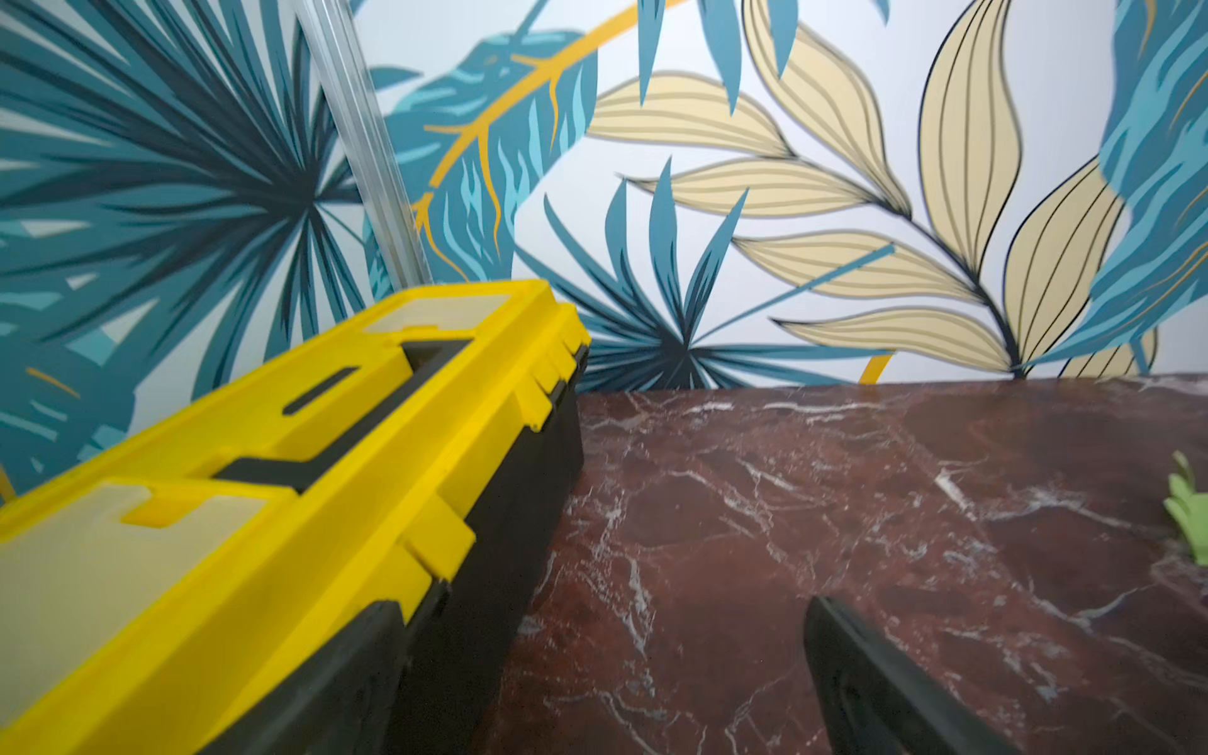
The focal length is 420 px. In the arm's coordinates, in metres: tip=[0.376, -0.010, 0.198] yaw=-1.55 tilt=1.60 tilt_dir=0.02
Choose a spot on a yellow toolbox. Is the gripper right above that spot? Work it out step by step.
Yellow toolbox: at (266, 583)
Going straight down, the gripper lands: below the picture
Gap right in the picture ≈ -0.102 m
Gap up in the picture ≈ 0.024 m
Picture right, in the arm's axes = (cos(yaw), sin(yaw)) = (cos(-1.55), sin(-1.55)) = (0.021, -1.000)
Picture up, in the arm's axes = (-sin(yaw), cos(yaw)) = (1.000, 0.021)
Move = gap right × picture right + gap up × picture up = -0.102 × (0.021, -1.000) + 0.024 × (1.000, 0.021) = (0.022, 0.103) m
Goal = tip + move = (0.376, -0.010) + (0.022, 0.103) = (0.398, 0.093) m
Length of the move = √(0.022² + 0.103²) = 0.105 m
Lined up (within 0.02 m)? 0.105 ≥ 0.02, so no
